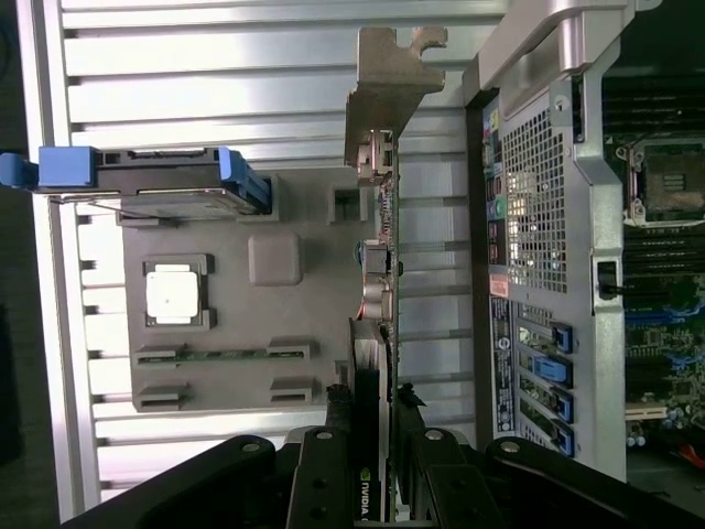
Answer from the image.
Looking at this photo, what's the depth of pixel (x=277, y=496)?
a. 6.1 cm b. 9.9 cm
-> b.
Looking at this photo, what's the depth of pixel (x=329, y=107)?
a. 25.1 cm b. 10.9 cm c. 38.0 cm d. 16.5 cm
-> c.
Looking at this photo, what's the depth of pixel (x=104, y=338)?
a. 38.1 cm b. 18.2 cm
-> a.
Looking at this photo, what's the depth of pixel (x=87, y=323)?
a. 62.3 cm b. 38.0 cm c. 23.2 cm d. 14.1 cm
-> b.
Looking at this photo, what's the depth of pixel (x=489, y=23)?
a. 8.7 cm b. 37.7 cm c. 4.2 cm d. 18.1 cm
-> b.
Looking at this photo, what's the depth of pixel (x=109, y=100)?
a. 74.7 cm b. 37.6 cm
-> b.
